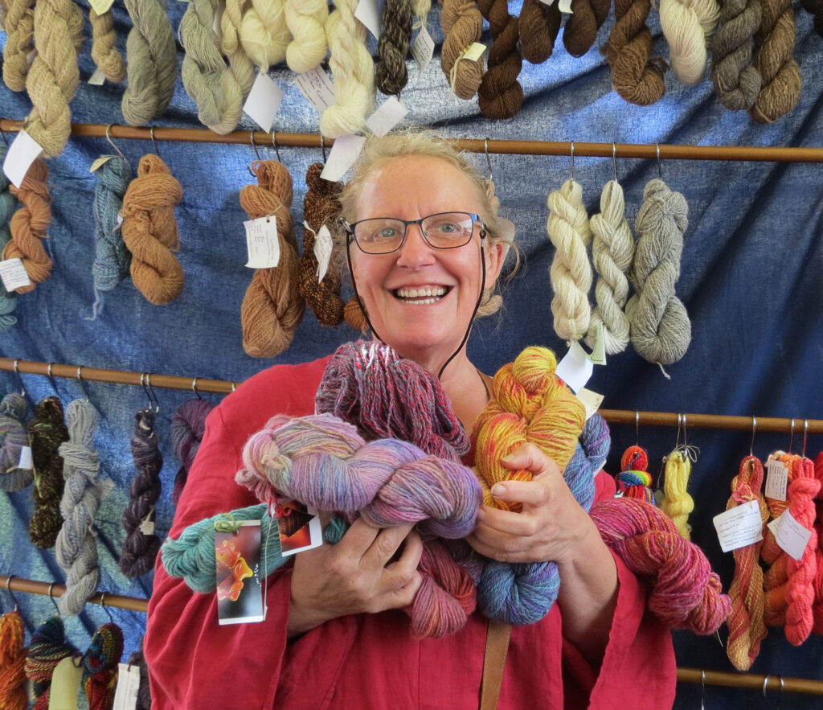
object length the yarn skein at (747,574) ... 0.9 feet
spatial distance the hanging yarn skein at (278,281) to the variegated pink skein at (663,565) ... 2.1 feet
the hanging yarn skein at (278,281) end-to-end length ... 0.9 feet
width (the grey yarn skein at (79,506)) ... 0.2 feet
